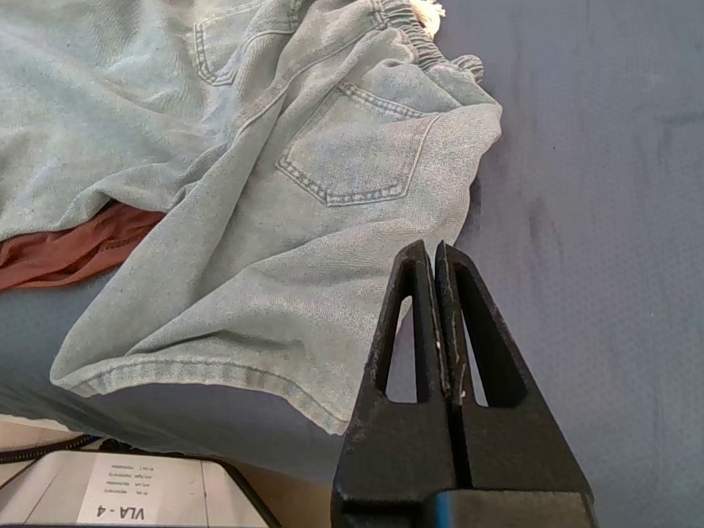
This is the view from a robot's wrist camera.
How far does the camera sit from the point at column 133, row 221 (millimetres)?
432 mm
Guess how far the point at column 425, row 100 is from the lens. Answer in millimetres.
447 mm
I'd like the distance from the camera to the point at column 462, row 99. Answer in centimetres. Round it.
44 cm
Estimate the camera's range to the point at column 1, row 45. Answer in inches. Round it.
18 in
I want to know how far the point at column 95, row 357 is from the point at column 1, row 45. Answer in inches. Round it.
12 in
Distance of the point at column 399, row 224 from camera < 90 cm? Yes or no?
Yes
